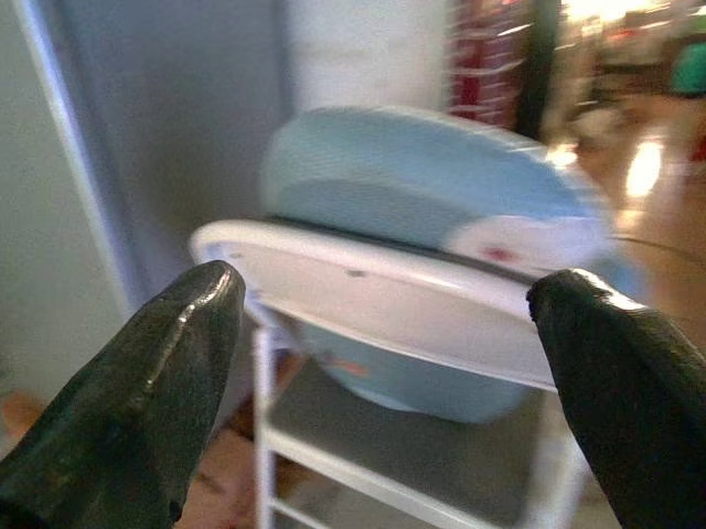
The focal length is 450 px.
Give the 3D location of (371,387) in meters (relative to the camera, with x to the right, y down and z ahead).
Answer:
(0.025, 0.173, 0.601)

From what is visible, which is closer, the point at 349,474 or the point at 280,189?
the point at 280,189

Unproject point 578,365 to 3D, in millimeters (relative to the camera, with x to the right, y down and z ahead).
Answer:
(42, 20, 83)

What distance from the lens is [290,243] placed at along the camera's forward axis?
14.04 inches

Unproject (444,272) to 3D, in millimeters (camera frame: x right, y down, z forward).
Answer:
(63, 9, 304)

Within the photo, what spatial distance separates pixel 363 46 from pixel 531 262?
2.154ft

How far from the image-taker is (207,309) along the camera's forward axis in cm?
8.0

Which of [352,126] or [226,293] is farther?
[352,126]

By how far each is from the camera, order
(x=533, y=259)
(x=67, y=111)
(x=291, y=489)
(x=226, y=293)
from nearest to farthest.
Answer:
(x=226, y=293) < (x=533, y=259) < (x=67, y=111) < (x=291, y=489)

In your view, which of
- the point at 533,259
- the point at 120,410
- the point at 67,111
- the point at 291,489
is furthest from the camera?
the point at 291,489

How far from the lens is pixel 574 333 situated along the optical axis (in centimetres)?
8.4

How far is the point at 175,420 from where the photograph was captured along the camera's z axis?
6.7cm

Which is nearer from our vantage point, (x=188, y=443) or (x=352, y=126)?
(x=188, y=443)

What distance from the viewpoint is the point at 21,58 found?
0.448m

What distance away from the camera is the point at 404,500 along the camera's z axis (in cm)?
54.1

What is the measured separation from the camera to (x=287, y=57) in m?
0.850

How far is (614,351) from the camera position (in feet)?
0.235

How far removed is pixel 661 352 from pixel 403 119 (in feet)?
0.835

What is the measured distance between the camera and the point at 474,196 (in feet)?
0.910

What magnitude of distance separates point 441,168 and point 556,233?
0.081 metres

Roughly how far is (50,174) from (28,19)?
168 mm

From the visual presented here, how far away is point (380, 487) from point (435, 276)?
370mm
